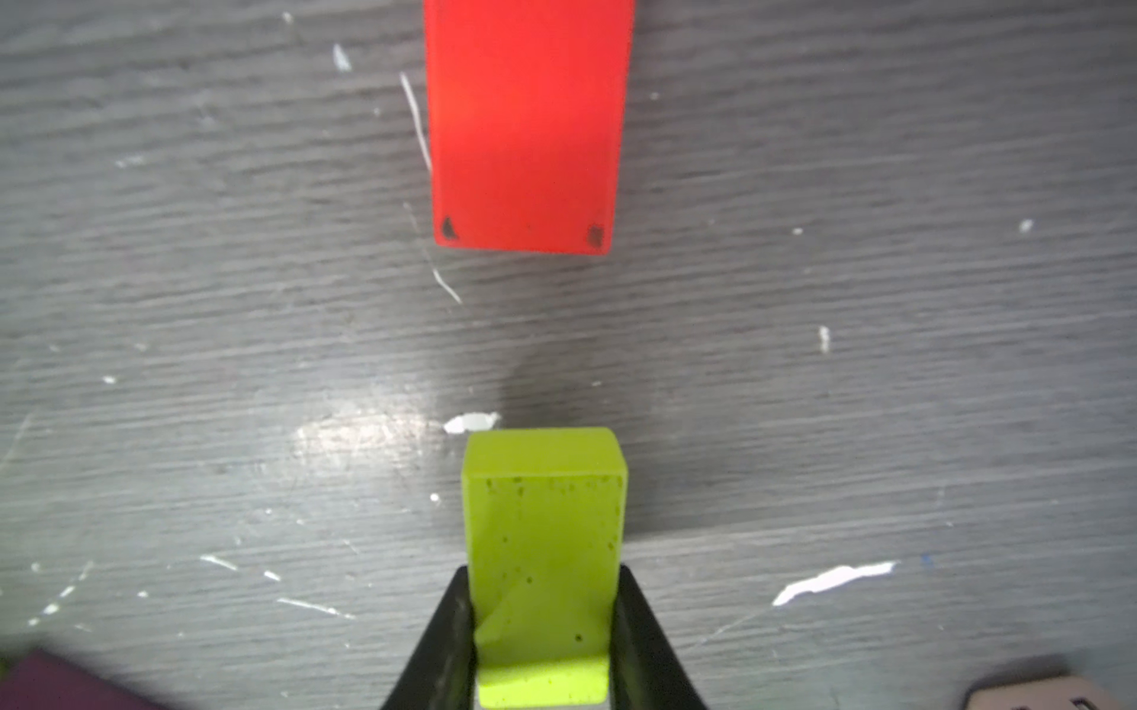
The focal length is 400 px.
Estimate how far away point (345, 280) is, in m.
0.080
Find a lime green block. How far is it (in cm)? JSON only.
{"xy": [542, 479], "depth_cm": 7.0}
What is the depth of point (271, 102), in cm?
6.9
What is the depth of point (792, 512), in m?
0.102
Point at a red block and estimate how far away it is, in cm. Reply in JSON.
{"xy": [527, 63], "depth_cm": 5.5}
